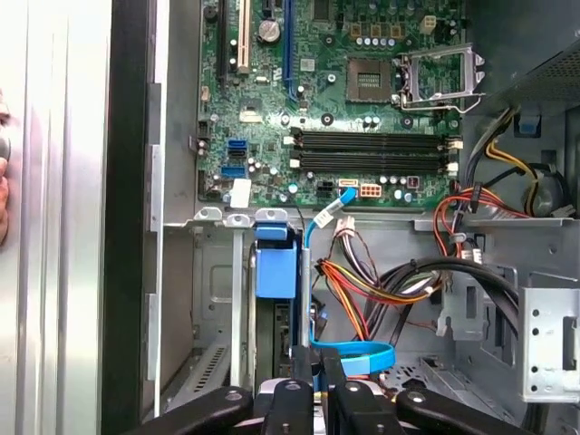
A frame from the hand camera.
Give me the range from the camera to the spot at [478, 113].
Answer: 13.3 inches
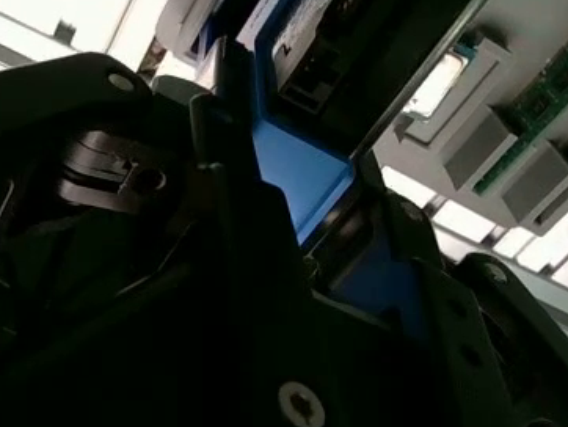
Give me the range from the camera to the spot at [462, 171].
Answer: 11.3 inches
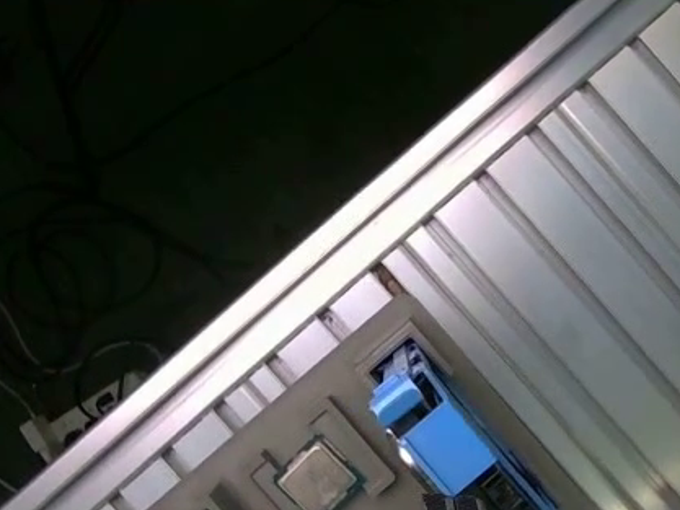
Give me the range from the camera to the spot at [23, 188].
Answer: 49.8 inches
